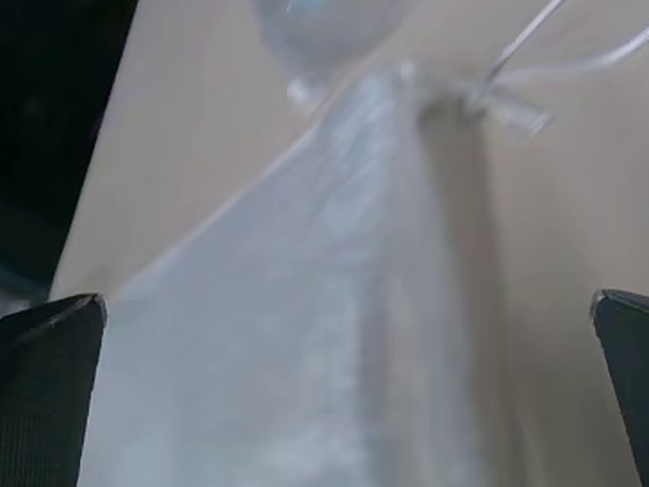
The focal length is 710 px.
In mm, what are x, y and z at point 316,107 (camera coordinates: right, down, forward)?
(-4, -59, 310)

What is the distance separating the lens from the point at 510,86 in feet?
0.71

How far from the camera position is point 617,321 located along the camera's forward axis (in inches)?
3.94

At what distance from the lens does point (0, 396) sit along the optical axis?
67 mm

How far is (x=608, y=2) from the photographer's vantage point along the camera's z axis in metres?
0.21

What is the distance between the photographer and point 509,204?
7.66 inches

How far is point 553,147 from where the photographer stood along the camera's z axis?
7.65 inches

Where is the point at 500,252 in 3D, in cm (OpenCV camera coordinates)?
(4.6, 0.3, 18.7)

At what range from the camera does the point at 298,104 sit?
32.4cm

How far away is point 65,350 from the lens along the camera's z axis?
85mm

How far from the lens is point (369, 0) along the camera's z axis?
1.019 ft

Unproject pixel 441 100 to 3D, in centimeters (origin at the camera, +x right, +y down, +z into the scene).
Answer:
(3.8, -4.6, 23.4)
